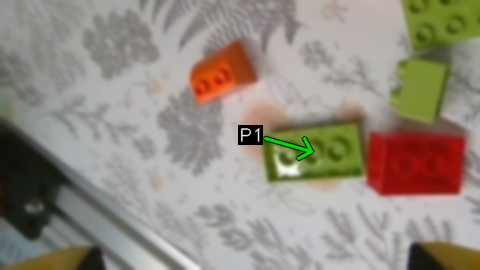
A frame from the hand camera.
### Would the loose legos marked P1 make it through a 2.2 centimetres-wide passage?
nope

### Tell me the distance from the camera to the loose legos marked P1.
Roughly 30.9 centimetres from the viewpoint.

